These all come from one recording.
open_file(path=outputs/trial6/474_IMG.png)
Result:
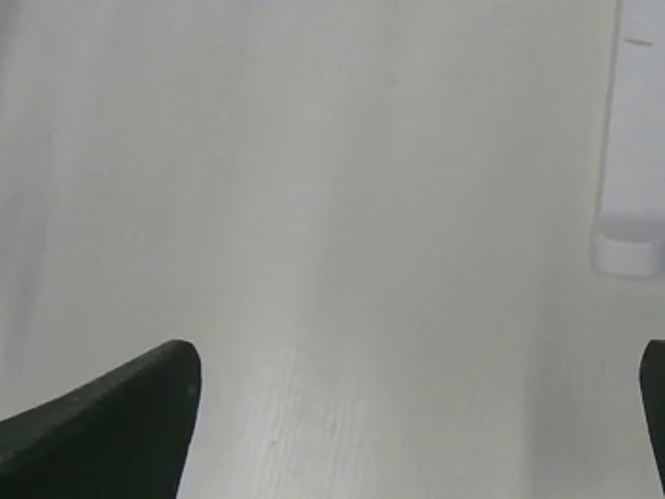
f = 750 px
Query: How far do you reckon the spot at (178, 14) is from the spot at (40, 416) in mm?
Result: 375
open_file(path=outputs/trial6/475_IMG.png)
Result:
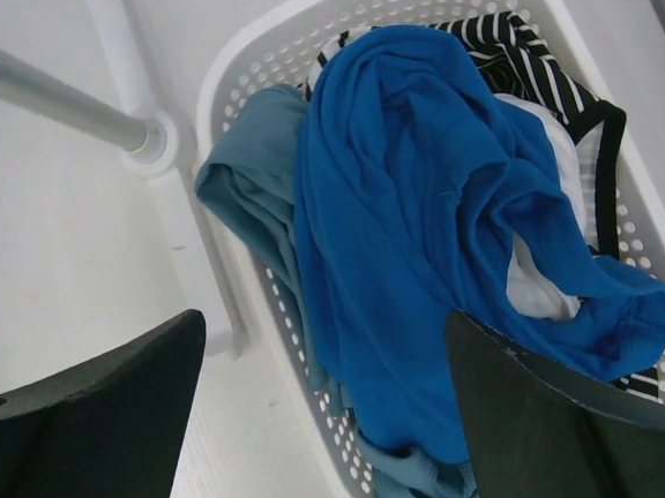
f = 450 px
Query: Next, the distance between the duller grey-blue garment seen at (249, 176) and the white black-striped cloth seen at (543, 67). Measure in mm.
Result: 183
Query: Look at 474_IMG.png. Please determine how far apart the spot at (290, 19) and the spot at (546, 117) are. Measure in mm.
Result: 156
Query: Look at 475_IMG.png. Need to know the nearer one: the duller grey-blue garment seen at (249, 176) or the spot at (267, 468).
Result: duller grey-blue garment seen at (249, 176)
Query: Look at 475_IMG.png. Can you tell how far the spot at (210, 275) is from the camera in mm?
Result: 356
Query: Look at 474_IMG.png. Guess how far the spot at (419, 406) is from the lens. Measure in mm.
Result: 323
